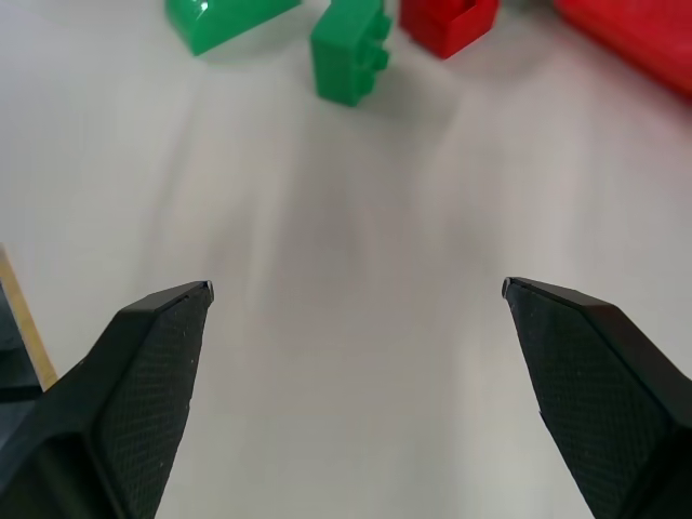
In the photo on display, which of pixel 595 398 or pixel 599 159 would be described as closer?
pixel 595 398

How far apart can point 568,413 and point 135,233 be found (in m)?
0.169

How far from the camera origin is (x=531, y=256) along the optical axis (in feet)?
0.522

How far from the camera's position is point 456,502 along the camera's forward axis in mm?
125

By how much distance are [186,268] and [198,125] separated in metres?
0.074

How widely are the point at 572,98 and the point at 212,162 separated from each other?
0.534ft

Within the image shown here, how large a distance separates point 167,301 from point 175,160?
13.1 cm

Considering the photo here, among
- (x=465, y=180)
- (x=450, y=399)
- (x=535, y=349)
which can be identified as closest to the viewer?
(x=535, y=349)

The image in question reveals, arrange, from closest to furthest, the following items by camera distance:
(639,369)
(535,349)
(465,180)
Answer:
(639,369)
(535,349)
(465,180)

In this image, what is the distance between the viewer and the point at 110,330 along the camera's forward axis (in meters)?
0.070

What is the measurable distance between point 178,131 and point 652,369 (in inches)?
7.89

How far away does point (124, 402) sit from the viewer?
0.198ft

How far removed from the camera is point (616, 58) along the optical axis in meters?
0.192

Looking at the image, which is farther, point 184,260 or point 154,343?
point 184,260

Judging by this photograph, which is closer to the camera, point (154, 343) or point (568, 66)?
point (154, 343)

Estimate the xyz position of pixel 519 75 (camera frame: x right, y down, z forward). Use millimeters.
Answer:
(83, -84, 195)

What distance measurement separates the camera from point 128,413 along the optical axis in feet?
0.200

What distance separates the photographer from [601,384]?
0.220ft

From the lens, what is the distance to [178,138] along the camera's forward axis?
0.654 ft

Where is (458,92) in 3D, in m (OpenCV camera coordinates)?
(0.054, -0.076, 0.194)

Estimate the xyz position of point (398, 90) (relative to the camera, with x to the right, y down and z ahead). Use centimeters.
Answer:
(2.7, -7.8, 19.7)

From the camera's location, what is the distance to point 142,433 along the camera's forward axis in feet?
0.213
